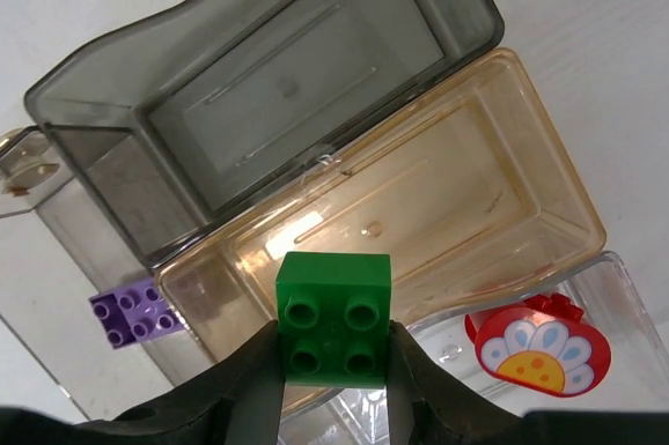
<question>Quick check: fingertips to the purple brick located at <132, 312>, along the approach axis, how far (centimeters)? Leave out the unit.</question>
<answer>5.6</answer>
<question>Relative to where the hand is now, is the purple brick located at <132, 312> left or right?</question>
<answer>left</answer>
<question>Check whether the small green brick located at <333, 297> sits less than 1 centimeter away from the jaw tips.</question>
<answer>no</answer>
